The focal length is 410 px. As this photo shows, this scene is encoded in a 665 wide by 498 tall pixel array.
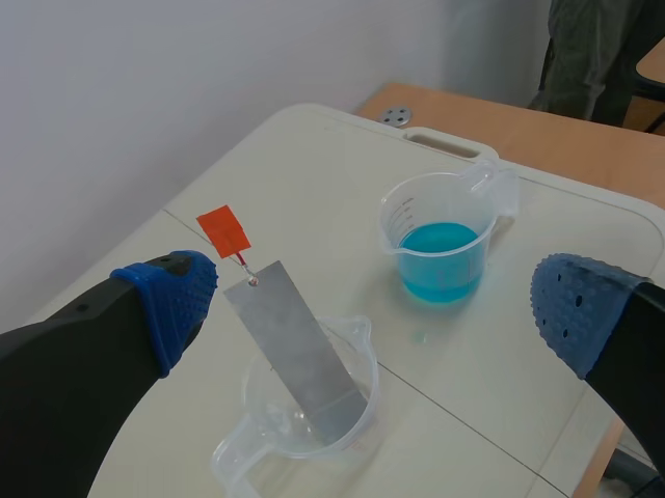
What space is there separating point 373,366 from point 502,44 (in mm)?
1534

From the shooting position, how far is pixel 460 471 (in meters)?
0.286

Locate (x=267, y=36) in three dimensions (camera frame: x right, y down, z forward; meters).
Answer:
(-0.124, -0.399, 0.732)

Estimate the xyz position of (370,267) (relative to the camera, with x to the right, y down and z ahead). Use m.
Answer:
(0.035, 0.010, 0.416)

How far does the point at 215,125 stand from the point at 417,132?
15.09 inches

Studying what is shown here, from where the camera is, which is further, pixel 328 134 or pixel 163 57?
pixel 163 57

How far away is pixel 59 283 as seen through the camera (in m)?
0.635

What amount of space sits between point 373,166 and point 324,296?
0.190 metres

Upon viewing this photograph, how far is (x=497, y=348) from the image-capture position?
0.332 metres

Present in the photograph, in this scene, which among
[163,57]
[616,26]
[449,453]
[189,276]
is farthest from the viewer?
[616,26]

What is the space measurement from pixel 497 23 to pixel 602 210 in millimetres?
1237

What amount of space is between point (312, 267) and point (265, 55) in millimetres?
503

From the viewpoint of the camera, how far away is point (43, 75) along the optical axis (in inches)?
20.42

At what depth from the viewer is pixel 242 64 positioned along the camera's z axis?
72.0 cm

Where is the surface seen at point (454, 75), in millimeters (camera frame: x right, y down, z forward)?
(366, -565, 1256)

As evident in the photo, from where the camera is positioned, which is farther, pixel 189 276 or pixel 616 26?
pixel 616 26

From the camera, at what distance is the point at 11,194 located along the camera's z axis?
543mm

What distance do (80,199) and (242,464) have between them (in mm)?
527

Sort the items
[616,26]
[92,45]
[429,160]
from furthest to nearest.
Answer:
[616,26] > [92,45] > [429,160]

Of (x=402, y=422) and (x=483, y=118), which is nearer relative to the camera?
(x=402, y=422)

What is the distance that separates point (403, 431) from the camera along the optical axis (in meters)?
0.313

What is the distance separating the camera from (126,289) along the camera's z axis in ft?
0.267

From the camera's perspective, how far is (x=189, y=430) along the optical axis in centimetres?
35.9
